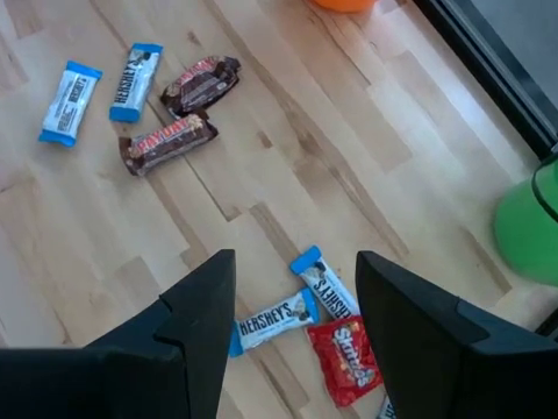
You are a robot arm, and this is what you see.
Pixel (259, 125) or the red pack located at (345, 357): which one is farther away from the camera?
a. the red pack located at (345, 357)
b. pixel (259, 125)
b
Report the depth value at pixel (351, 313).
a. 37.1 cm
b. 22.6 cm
a
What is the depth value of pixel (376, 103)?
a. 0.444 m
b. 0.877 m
a
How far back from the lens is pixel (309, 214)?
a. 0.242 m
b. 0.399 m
b
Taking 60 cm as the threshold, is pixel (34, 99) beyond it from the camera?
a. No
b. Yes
a
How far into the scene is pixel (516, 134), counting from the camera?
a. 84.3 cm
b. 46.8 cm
b
